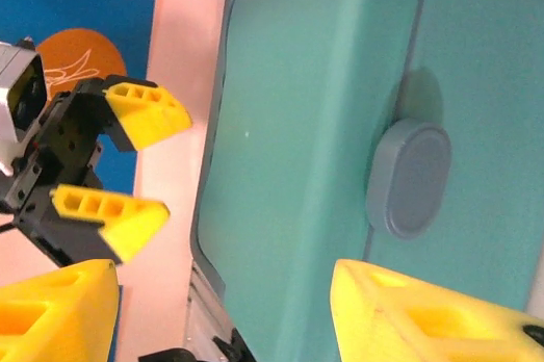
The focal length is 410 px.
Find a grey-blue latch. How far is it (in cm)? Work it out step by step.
Pixel: (412, 155)
Edge pixels: (395, 236), (421, 121)
Span in the image = √((421 − 395)² + (236 − 121)²) = 118 px
True span ≈ 4.5 cm
Distance from the camera = focal length × true span ÷ span in the image = 410 × 4.5 ÷ 118 = 15.6 cm
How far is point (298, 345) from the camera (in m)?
0.172
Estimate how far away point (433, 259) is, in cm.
18.5
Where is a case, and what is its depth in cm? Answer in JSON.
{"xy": [384, 95], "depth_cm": 16.0}
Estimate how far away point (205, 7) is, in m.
0.726
